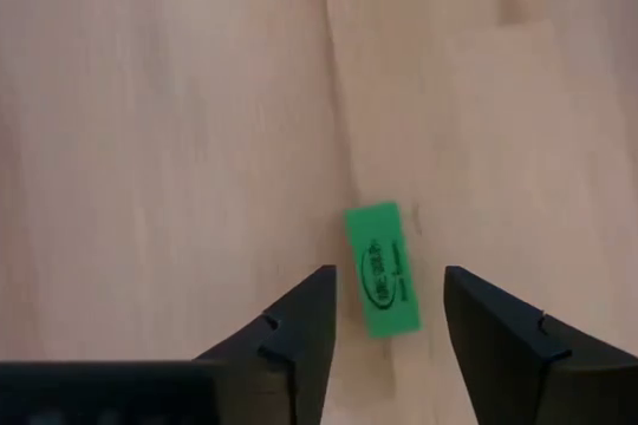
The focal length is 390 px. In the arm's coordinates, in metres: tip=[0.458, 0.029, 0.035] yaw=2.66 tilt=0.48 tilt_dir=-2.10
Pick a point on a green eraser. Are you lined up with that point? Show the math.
Green eraser: pixel (381, 268)
Going straight down, the gripper lands at: (387, 277)
Gap right in the image: about -0.002 m
Gap up in the image: about 0.002 m
Image right, in the arm's axes = (cos(yaw), sin(yaw)) = (cos(2.66), sin(2.66)) = (-0.886, 0.463)
Image up, in the arm's axes = (-sin(yaw), cos(yaw)) = (-0.463, -0.886)
Move = gap right * image right + gap up * image up = -0.002 * (-0.886, 0.463) + 0.002 * (-0.463, -0.886) = (0.001, -0.003) m
New position = tip + move = (0.458, 0.029) + (0.001, -0.003) = (0.459, 0.026) m
Distance to move = sqrt(0.001^2 + (-0.003)^2) = 0.003 m
Lined up (within 0.02 m)? 0.003 < 0.02, so yes
